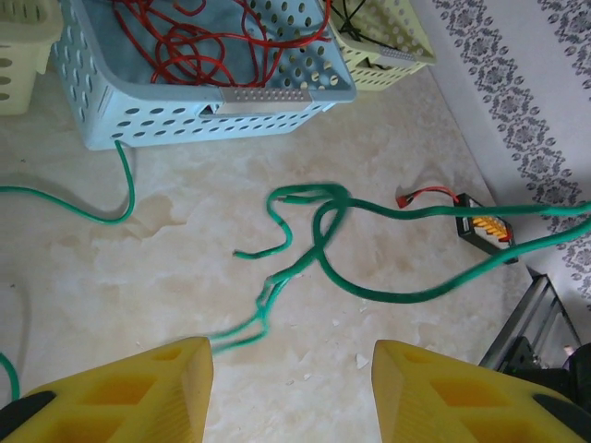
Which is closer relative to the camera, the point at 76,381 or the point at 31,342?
the point at 76,381

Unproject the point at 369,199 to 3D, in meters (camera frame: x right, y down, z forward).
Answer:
(0.090, -0.028, 0.409)

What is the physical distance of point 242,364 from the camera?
0.25m

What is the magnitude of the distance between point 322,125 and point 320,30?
112mm

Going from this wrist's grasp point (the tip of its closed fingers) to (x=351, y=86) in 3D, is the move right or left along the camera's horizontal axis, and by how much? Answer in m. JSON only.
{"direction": "right", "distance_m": 0.051}

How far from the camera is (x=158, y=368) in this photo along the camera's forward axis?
0.07 metres

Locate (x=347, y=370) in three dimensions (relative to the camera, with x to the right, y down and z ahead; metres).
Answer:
(0.050, 0.124, 0.309)

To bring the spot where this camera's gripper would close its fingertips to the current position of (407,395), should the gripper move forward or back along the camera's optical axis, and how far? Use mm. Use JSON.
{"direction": "back", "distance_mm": 25}

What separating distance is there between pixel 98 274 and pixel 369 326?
238mm

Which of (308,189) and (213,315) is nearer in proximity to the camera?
(213,315)

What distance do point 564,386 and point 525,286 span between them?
23.5 cm

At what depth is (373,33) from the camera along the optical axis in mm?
499

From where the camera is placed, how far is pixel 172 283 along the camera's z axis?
0.795 feet

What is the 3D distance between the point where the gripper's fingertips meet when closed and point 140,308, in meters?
0.16

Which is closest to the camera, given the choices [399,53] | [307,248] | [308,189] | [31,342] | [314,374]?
[31,342]

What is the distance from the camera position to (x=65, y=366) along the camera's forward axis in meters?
0.19

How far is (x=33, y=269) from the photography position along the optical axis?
7.78 inches

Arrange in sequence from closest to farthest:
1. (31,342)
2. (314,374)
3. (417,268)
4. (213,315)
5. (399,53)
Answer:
(31,342) < (213,315) < (314,374) < (399,53) < (417,268)

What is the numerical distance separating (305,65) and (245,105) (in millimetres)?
136

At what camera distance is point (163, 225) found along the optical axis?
0.25m

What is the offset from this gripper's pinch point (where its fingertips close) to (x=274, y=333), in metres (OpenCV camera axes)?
(-0.012, 0.049, 0.184)

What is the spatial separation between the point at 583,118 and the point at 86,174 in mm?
711

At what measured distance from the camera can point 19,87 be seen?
0.630ft

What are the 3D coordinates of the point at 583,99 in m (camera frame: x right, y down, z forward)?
(0.470, -0.200, 0.575)

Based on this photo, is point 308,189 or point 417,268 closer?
point 308,189

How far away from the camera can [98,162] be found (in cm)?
23.9

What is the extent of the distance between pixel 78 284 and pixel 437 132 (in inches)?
21.80
